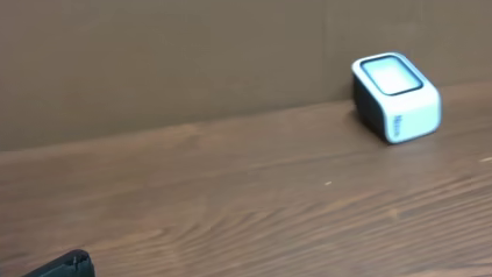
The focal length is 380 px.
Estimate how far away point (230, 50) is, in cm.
61.6
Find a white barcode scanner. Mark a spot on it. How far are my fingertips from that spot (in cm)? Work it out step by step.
Where the fingertips would meet: at (282, 272), depth ≈ 9.5 cm
White barcode scanner: at (394, 94), depth ≈ 52.4 cm
Forward = object depth - fingertip depth = 52.4 - 9.5 = 42.9 cm
Right of the fingertips ≈ 15.1 cm
Down from the fingertips ≈ -9.4 cm
Total distance = √(forward² + right² + down²) = √(42.9² + 15.1² + (-9.4)²) = 46.4 cm
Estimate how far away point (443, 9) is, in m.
0.63
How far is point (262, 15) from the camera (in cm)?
59.4
